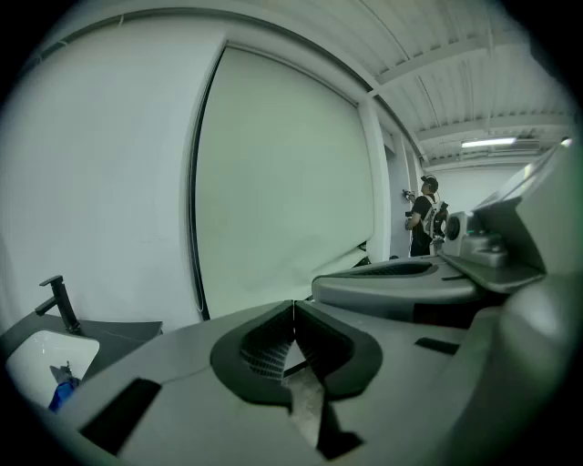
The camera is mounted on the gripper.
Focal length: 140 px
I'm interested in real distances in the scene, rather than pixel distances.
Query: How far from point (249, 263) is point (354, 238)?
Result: 87.1 cm.
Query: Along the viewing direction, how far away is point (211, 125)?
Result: 51.6 cm.
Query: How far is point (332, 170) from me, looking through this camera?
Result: 93.2 cm.
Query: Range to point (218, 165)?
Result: 55.1 cm.
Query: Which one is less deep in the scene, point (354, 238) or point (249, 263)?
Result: Point (249, 263).
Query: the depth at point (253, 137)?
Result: 63.5 cm.
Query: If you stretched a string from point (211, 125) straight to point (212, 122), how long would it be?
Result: 1.9 cm.
